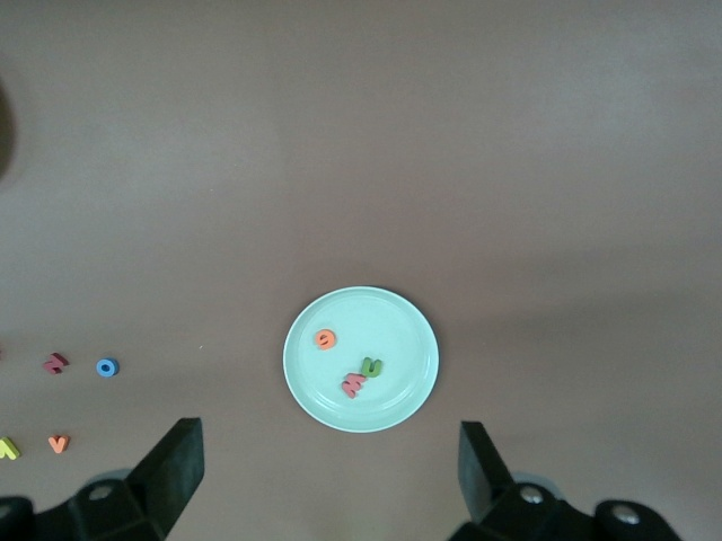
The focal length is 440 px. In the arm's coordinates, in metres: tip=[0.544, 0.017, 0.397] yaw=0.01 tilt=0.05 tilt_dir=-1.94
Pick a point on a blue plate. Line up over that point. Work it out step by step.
Blue plate: pixel (375, 324)
Going straight down, the gripper lands at: (357, 268)
Error right in the image ≈ 0.022 m
Error up in the image ≈ -0.073 m
Image right, in the arm's axes = (cos(yaw), sin(yaw)) = (cos(0.01), sin(0.01)) = (1.000, 0.010)
Image up, in the arm's axes = (-sin(yaw), cos(yaw)) = (-0.010, 1.000)
Move = error right × image right + error up × image up = 0.022 × (1.000, 0.010) + (-0.073) × (-0.010, 1.000) = (0.023, -0.073) m
New position = tip + move = (0.544, 0.017) + (0.023, -0.073) = (0.567, -0.056) m
Length of the move = √(0.023² + (-0.073)²) = 0.077 m
Lined up to begin with (within 0.02 m)? 0.077 ≥ 0.02, so no
